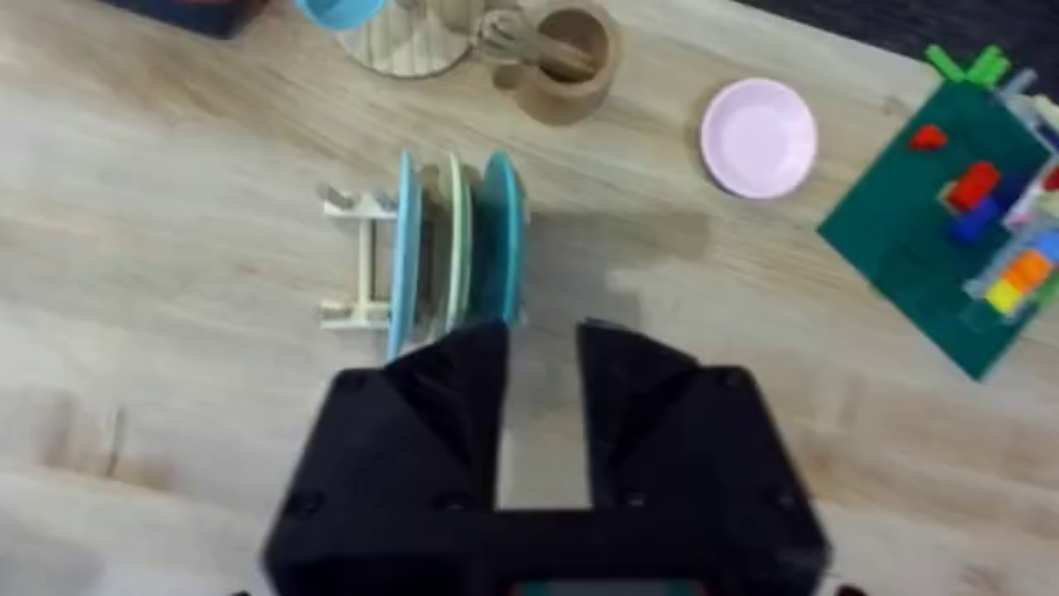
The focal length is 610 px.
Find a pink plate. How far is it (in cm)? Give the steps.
Pixel: (758, 136)
Edges: (699, 139), (818, 139)
Size in pixels = 818 − 699 = 119 px
Actual size ≈ 8.0 cm
Distance from the camera = focal length × actual size / size in pixels = 610 × 8.0 / 119 = 41.0 cm
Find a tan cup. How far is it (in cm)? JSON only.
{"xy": [563, 58], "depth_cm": 34.3}
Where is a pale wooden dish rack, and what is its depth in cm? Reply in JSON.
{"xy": [366, 262], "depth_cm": 37.4}
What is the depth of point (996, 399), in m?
0.427
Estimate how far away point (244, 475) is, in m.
0.376
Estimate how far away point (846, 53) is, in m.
0.418
